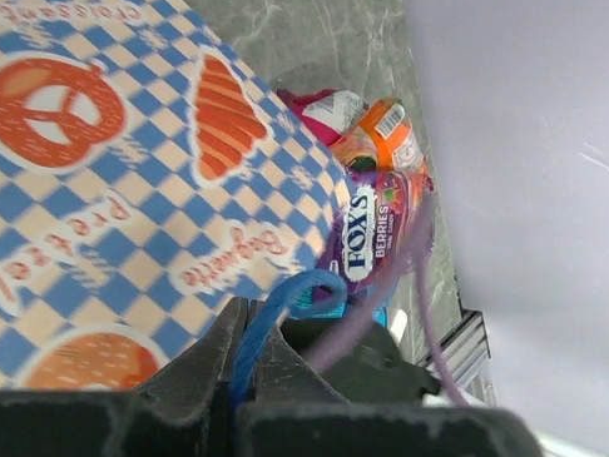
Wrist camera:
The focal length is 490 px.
- Find the depth of the spot at (528, 114). Answer in a sentence.
- The spot at (528, 114) lies at roughly 69.0 centimeters from the camera.
- Estimate the distance that separates the spot at (415, 418) and the spot at (108, 249). Answer in a sentence.
- A straight line from the spot at (415, 418) to the spot at (108, 249) would be 16.5 centimeters long.
- Depth of the spot at (415, 418) from the viewer? Answer in a sentence.
- In this image, the depth of the spot at (415, 418) is roughly 3.4 centimeters.
- Which is nearer to the camera, would you say: the spot at (521, 297) or the spot at (554, 94)? Answer in a sentence.
- Weighing the spot at (521, 297) against the spot at (554, 94) for camera distance, the nearer is the spot at (554, 94).
